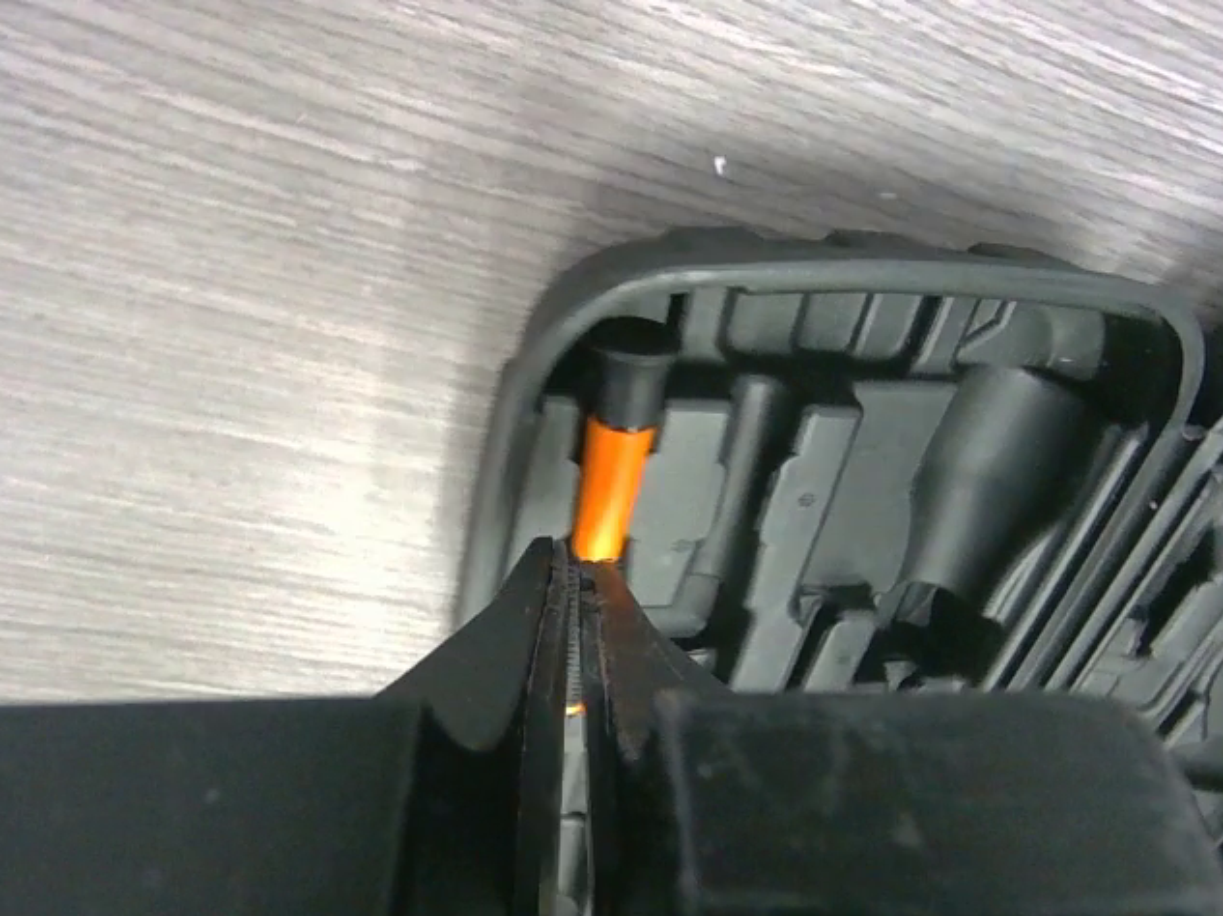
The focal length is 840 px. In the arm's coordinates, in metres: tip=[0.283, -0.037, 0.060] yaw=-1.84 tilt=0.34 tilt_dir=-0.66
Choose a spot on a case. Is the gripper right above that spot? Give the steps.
Case: at (999, 487)
Going straight down, the gripper lands at: (557, 506)
Gap right in the picture ≈ 0.098 m
Gap up in the picture ≈ -0.007 m, after correcting for the viewing angle (in raw pixels, the point is above the landing spot)
Picture right, in the arm's axes = (cos(yaw), sin(yaw)) = (cos(-1.84), sin(-1.84)) = (-0.266, -0.964)
Picture up, in the arm's axes = (-sin(yaw), cos(yaw)) = (0.964, -0.266)
Move = gap right × picture right + gap up × picture up = 0.098 × (-0.266, -0.964) + (-0.007) × (0.964, -0.266) = (-0.033, -0.093) m
Goal = tip + move = (0.283, -0.037) + (-0.033, -0.093) = (0.250, -0.130) m
Length of the move = √((-0.033)² + (-0.093)²) = 0.099 m
Lined up (within 0.02 m)? 0.099 ≥ 0.02, so no
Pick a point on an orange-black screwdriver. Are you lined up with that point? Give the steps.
Orange-black screwdriver: at (636, 348)
Going straight down, the gripper lands at: (557, 506)
Gap right in the picture ≈ 0.015 m
Gap up in the picture ≈ 0.032 m
Picture right, in the arm's axes = (cos(yaw), sin(yaw)) = (cos(-1.84), sin(-1.84)) = (-0.266, -0.964)
Picture up, in the arm's axes = (-sin(yaw), cos(yaw)) = (0.964, -0.266)
Move = gap right × picture right + gap up × picture up = 0.015 × (-0.266, -0.964) + 0.032 × (0.964, -0.266) = (0.027, -0.023) m
Goal = tip + move = (0.283, -0.037) + (0.027, -0.023) = (0.310, -0.060) m
Length of the move = √(0.027² + (-0.023)²) = 0.035 m
Lined up (within 0.02 m)? 0.035 ≥ 0.02, so no
